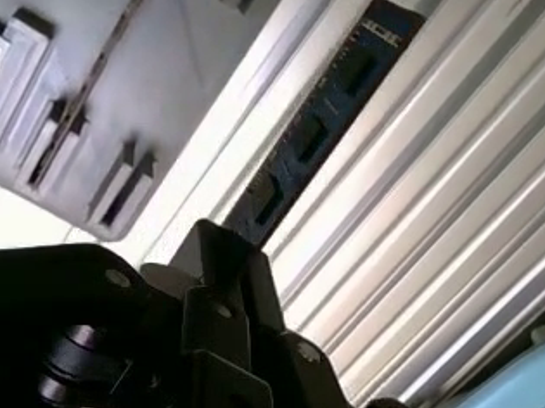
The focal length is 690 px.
Query: Work out how long the ram is. Use metres. Tell me briefly.
Result: Somewhere around 0.056 m.
